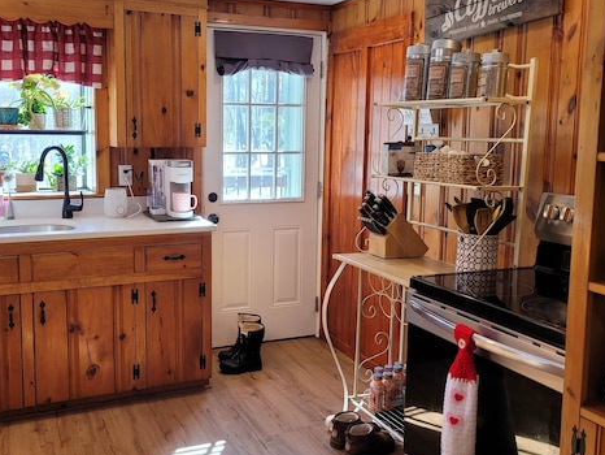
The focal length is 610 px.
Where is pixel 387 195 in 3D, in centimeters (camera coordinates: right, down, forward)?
(46, -18, 337)

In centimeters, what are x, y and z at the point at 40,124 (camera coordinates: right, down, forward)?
(-143, -57, 322)

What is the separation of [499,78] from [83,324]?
2.15 metres

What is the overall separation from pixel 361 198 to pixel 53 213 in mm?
1765

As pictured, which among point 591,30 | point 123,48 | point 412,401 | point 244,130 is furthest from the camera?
point 244,130

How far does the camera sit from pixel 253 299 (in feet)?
13.1

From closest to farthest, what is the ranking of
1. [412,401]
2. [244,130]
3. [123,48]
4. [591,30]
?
[591,30], [412,401], [123,48], [244,130]

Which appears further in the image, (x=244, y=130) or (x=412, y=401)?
(x=244, y=130)

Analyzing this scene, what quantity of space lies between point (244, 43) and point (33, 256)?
1803 millimetres

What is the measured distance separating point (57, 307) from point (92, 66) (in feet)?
4.28

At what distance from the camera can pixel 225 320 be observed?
3937 millimetres

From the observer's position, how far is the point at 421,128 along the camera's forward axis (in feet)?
9.97

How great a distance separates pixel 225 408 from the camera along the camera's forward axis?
309 cm

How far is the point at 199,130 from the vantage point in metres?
3.36

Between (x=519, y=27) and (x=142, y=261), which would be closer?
(x=519, y=27)

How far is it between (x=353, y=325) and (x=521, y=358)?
2.15 metres

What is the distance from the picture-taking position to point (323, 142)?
13.1 ft

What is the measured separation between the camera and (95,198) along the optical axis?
3359mm

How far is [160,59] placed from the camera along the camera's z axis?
3199mm

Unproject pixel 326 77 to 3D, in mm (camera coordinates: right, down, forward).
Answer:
(154, -972, 3915)

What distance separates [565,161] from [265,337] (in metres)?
2.33

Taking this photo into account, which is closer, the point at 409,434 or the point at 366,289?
the point at 409,434

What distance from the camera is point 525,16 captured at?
245 centimetres
